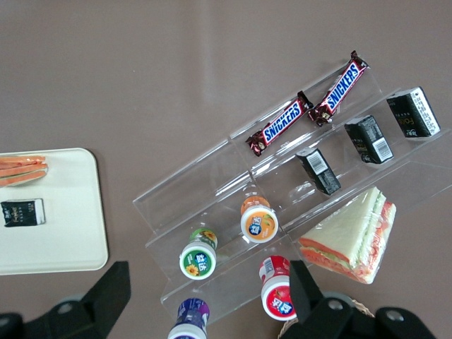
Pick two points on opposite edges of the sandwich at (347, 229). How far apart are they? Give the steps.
Real span ≈ 12.6 cm
Endpoints: (332, 270), (363, 191)
Apparent span = √((363 − 332)² + (270 − 191)²) = 85 px
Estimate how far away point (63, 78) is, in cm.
55.3
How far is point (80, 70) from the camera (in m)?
0.55
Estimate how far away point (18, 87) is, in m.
0.56
